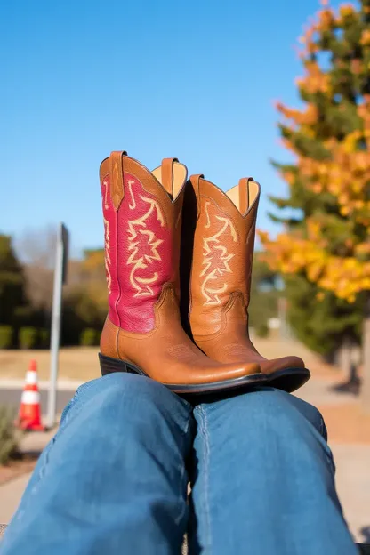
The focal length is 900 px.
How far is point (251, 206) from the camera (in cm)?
147.6
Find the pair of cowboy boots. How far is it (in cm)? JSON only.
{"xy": [201, 280], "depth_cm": 146.5}
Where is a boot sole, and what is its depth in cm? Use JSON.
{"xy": [177, 387], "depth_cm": 124.0}
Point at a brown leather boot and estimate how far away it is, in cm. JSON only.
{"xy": [151, 282], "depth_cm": 138.2}
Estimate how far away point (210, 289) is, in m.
1.452
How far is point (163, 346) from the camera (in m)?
1.324
